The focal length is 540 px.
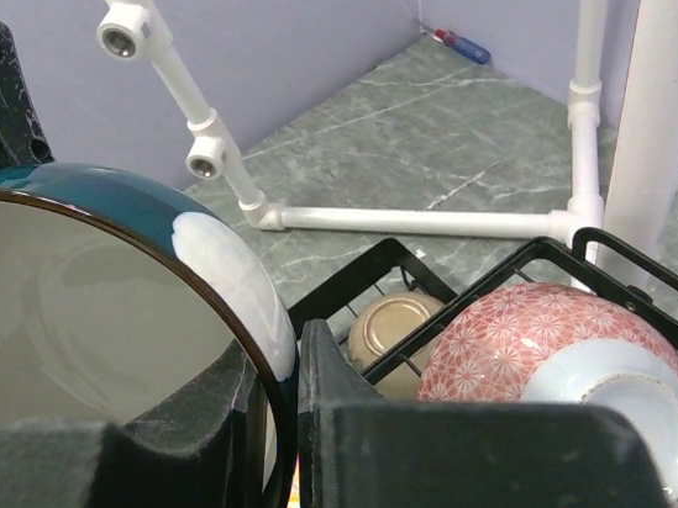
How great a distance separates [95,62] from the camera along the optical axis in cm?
62.1

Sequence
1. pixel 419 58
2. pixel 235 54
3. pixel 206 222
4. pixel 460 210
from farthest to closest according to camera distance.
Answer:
pixel 419 58 > pixel 235 54 > pixel 460 210 > pixel 206 222

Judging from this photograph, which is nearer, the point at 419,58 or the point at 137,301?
the point at 137,301

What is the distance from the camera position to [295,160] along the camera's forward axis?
0.740 meters

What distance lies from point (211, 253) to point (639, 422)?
155 mm

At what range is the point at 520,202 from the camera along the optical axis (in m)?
0.602

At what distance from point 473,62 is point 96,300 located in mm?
732

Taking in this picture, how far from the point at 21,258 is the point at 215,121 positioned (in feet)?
1.417

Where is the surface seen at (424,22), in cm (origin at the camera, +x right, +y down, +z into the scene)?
(13.2, -36.1, 84.8)

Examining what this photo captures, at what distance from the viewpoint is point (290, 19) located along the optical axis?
2.387 ft

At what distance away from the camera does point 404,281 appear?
22.60 inches

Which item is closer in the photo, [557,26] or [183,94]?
[183,94]

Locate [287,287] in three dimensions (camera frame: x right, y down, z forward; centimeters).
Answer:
(-6.0, 3.9, 61.2)

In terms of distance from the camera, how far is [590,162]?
578 millimetres

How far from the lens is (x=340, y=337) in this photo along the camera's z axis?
0.528 meters

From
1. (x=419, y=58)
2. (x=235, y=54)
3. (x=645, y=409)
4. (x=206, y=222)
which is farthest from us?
(x=419, y=58)

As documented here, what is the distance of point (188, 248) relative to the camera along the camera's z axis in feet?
0.358

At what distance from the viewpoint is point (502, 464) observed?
0.032m

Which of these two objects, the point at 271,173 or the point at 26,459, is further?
the point at 271,173

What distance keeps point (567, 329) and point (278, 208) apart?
484mm

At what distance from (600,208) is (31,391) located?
52.7 cm

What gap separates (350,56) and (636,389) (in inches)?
28.57

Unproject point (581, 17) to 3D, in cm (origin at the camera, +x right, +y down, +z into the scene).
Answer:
(24.5, -24.0, 55.8)
